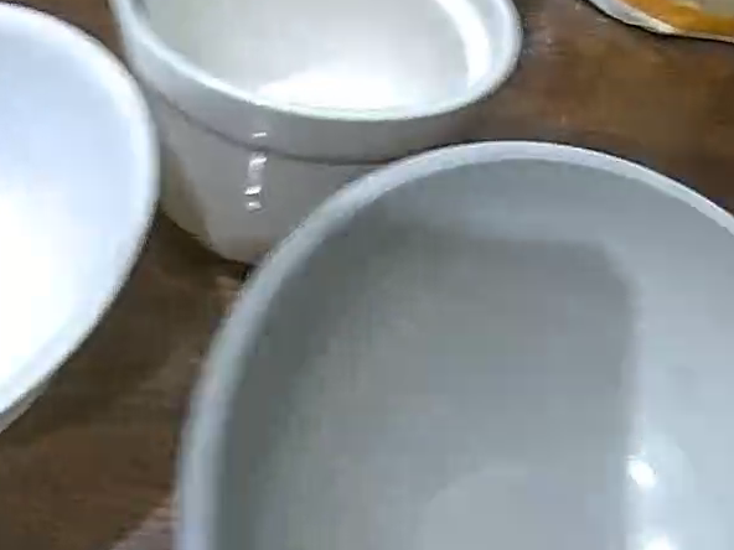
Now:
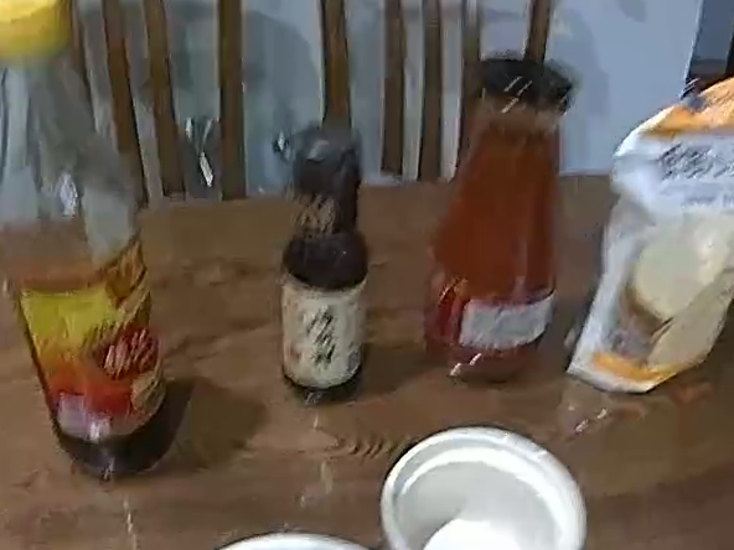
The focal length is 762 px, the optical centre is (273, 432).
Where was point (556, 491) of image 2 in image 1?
[478, 13]
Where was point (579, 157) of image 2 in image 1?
out of view
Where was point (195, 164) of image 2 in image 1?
out of view
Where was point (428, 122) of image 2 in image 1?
out of view
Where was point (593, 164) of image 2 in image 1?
out of view
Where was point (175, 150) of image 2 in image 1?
out of view
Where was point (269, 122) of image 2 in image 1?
out of view
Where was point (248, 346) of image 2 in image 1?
out of view
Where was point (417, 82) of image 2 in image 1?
out of view
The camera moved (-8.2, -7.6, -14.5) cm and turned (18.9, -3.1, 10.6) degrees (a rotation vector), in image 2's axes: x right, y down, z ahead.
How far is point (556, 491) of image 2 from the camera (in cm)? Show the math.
Same point in image 1: (478, 13)
Lens distortion: too large to triangulate
Estimated depth: about 31.4 cm
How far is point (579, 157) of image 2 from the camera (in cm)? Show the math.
Same point in image 1: out of view, so can't triangulate
Estimated depth: about 151.4 cm
